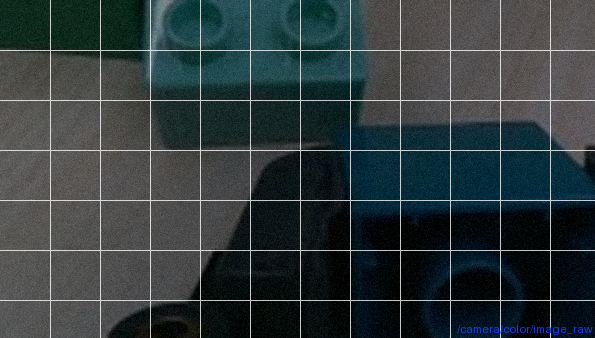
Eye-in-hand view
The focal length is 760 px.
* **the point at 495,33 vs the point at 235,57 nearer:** point at 235,57
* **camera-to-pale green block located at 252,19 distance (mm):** 114
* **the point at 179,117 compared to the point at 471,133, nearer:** point at 471,133
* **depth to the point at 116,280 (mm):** 117
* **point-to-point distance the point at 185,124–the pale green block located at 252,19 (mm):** 19
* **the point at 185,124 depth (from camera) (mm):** 119
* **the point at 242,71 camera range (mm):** 110
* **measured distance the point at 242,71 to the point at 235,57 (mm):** 3
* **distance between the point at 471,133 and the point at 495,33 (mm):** 49
